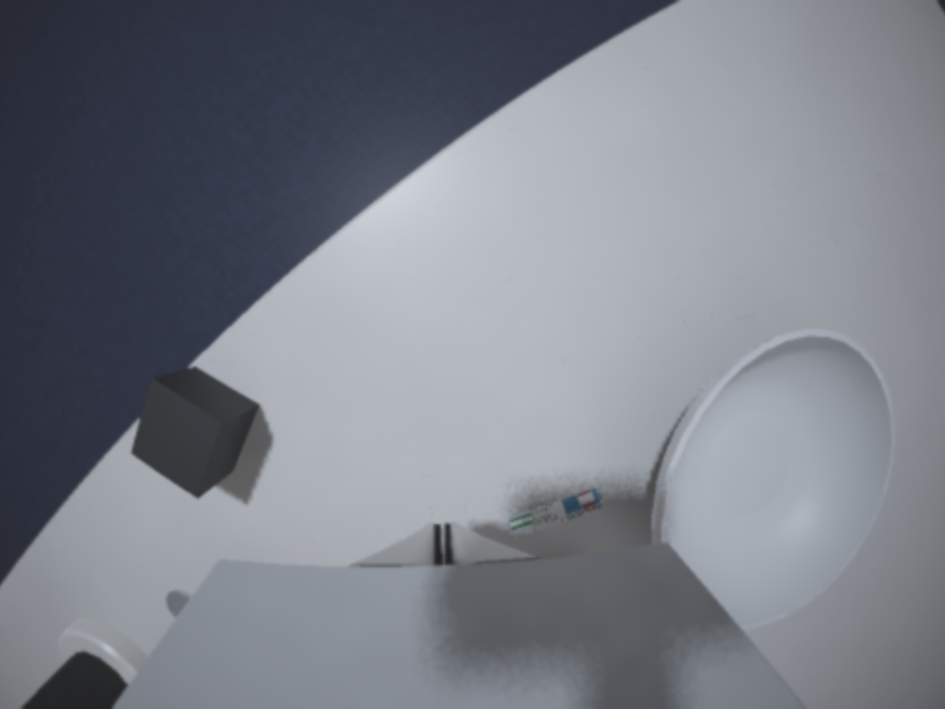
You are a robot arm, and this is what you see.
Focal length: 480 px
the coin at pixel (176,601) alignment move from the tool axis:
158 mm left, then 100 mm down
side shift to align with the block at pixel (193,428):
102 mm left
left or right from the fingertips to the bowl at pixel (778,473):
right
the block at pixel (193,428) depth value:
178 mm
hand-frame displacement to the point at (697,381):
124 mm right, then 38 mm up, then 62 mm forward
finger alignment to the point at (863,323):
245 mm right, then 69 mm up
left/right shift for the battery at pixel (556,513):
53 mm right
